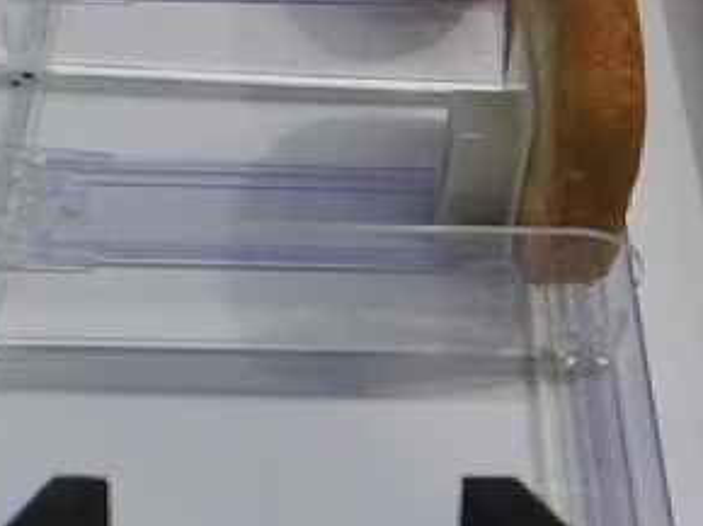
Question: What distance separates the point at (493,151) from the camera?
Answer: The camera is 31.7 cm from the point at (493,151).

Question: What's the depth of the point at (170,415) in this frame?
Answer: Estimated at 31.2 cm.

Question: Measure the straight-line distance from the point at (248,241) to the point at (170,415).
Answer: Estimated: 6.1 cm.

Question: What's the distance to the point at (442,183) from the camera position?
Answer: Close to 33.4 cm.

